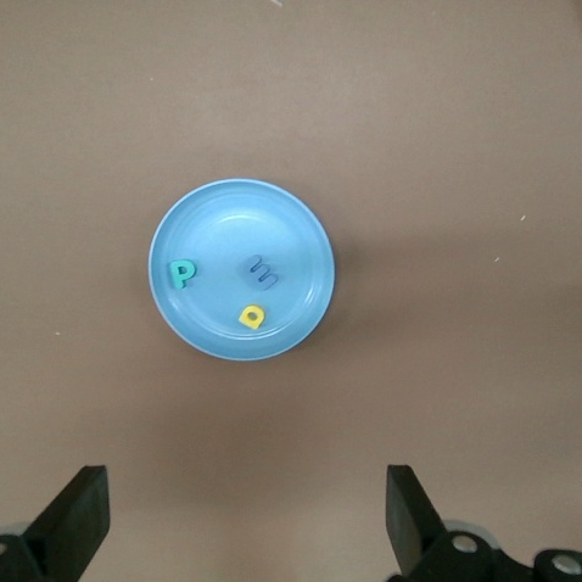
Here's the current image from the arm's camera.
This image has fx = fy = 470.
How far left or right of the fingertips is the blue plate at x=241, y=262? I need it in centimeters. 3.1 centimeters to the left.
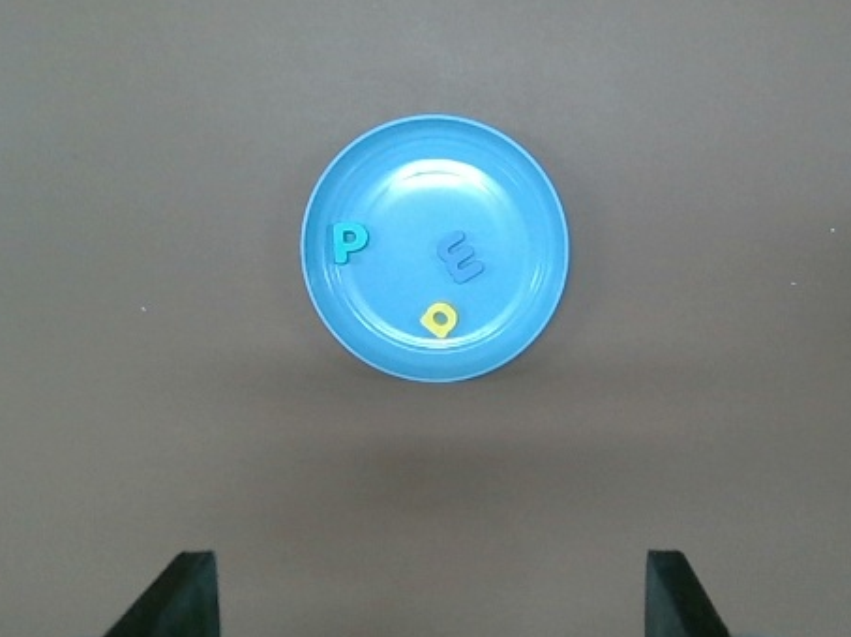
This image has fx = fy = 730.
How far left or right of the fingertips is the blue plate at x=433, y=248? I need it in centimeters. 2.5 centimeters to the left.
